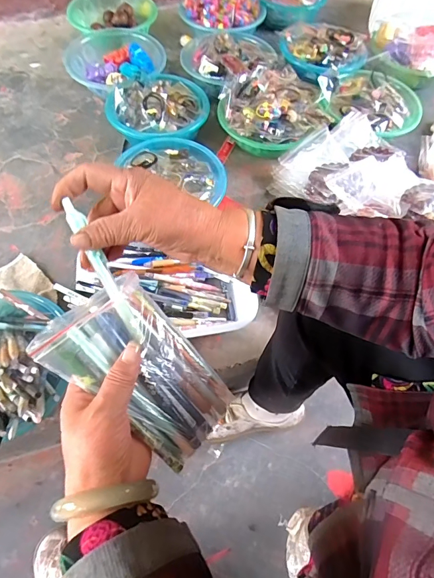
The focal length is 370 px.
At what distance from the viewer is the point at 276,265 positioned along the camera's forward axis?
1.018ft

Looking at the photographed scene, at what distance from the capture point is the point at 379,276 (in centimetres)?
31.3

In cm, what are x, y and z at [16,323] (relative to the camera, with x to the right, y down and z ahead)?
(-31.5, 5.5, 60.2)

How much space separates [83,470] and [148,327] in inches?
4.78

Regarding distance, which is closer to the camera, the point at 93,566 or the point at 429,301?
the point at 93,566

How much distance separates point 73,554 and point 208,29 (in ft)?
3.900

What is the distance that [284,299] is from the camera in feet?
1.101

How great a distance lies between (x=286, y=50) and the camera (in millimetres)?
974

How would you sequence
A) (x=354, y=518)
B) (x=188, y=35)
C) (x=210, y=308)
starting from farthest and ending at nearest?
1. (x=188, y=35)
2. (x=210, y=308)
3. (x=354, y=518)

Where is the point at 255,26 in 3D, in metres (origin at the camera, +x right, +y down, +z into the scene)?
(0.112, -0.754, 1.094)

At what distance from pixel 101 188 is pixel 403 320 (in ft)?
0.917

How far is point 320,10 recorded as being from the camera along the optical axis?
112.3cm

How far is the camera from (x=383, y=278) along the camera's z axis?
314 mm

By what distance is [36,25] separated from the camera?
1.186 meters

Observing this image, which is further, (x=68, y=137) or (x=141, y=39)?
(x=141, y=39)

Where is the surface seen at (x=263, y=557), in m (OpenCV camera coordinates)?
(0.083, 0.480, 0.652)

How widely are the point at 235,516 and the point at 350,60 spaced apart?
1085mm

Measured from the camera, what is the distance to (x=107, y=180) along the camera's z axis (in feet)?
0.985

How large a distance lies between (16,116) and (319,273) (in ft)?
3.161

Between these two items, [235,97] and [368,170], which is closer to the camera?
[368,170]

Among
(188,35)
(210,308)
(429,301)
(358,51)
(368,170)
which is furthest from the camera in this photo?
(188,35)

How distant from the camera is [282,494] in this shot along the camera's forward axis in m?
0.700

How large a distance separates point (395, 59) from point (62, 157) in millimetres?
877
